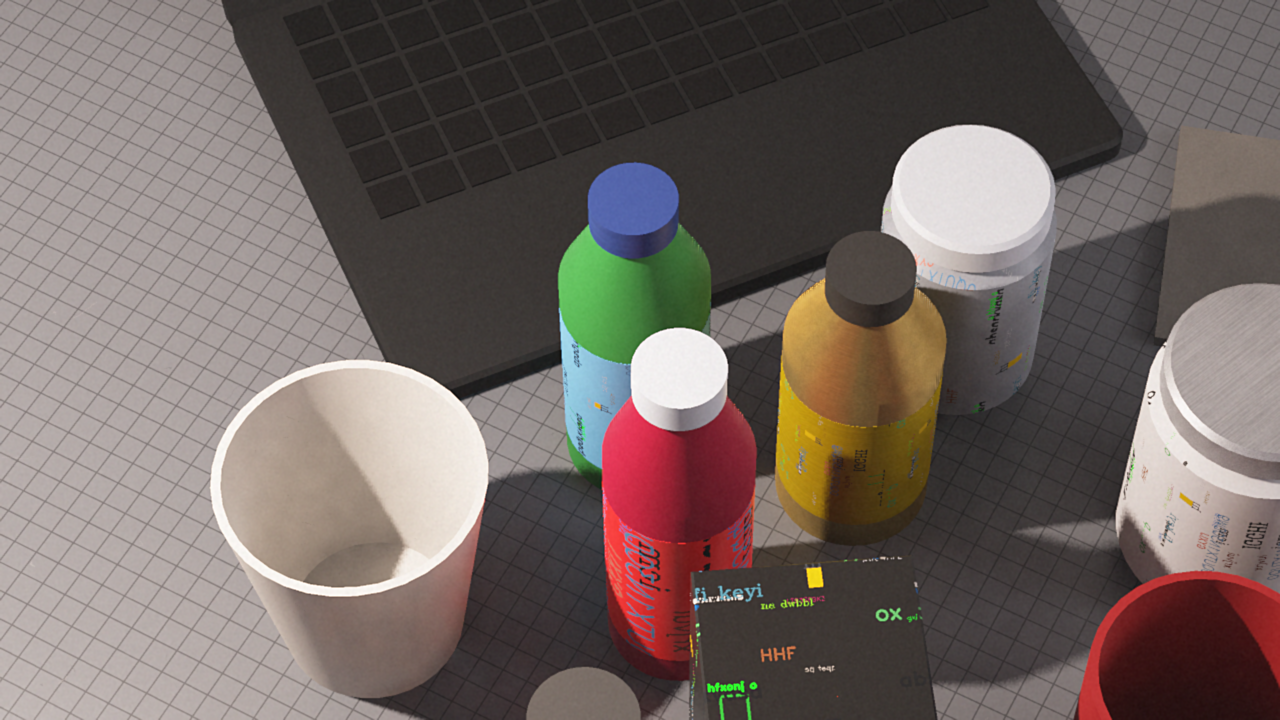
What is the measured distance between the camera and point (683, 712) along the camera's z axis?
40.47 inches

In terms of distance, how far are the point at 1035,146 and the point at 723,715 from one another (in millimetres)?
349

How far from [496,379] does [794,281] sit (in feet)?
0.404

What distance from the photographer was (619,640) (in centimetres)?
103.3

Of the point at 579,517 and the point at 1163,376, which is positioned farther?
the point at 579,517

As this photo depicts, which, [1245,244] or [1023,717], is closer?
[1023,717]

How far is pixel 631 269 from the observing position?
97.8cm

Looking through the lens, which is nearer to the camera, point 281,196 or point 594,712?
point 594,712

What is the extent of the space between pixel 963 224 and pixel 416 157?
0.243m

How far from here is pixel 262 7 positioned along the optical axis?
1.192m

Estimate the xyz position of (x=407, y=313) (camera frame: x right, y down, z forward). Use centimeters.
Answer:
(-8.8, -1.8, 110.9)

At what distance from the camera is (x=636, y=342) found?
993mm

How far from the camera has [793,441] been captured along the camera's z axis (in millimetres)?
1030

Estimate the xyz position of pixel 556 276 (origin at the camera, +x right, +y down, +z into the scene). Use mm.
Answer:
(-32, -32, 1118)

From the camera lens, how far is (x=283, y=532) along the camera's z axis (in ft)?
3.379

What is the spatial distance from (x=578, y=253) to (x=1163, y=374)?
200 millimetres

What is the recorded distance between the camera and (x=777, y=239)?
1127 mm
